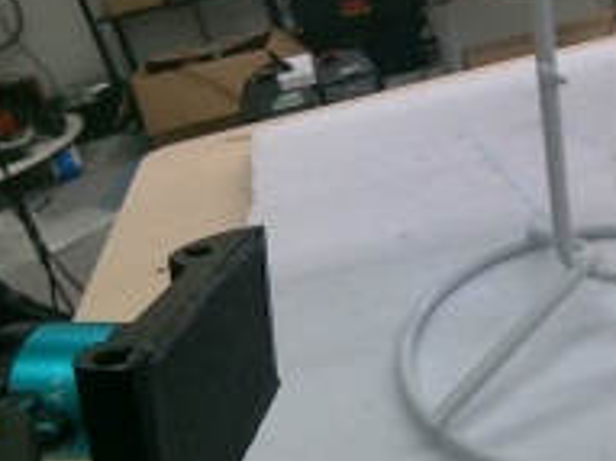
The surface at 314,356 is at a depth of 10 inches.
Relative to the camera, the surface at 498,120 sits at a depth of 17 inches.
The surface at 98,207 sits 97 inches from the camera.
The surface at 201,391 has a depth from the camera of 3 inches.
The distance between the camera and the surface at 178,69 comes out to 105 inches.
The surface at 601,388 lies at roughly 8 inches from the camera.
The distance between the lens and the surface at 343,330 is 11 inches.
